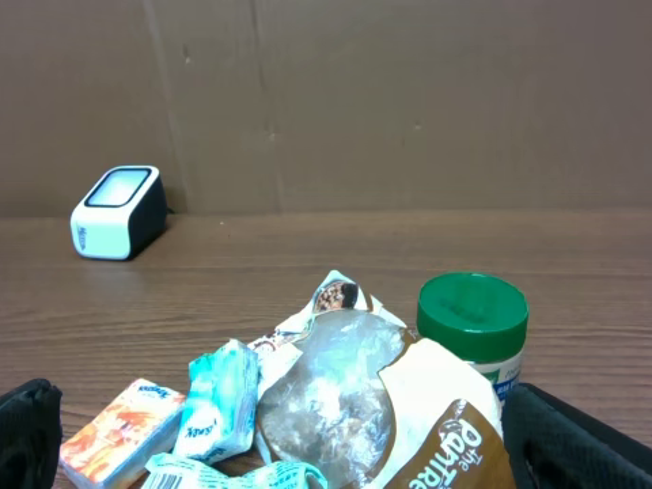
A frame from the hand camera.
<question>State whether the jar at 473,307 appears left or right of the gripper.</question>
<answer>right</answer>
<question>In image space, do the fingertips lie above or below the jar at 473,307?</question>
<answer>below</answer>
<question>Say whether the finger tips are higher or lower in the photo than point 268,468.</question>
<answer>higher</answer>
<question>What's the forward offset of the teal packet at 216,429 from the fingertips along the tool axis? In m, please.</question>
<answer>0.127</answer>
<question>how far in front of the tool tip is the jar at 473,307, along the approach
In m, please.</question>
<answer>0.161</answer>
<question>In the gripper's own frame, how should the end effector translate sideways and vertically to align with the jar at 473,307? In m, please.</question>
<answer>0.112 to the right, 0.079 down</answer>
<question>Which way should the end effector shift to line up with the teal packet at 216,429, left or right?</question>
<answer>left</answer>
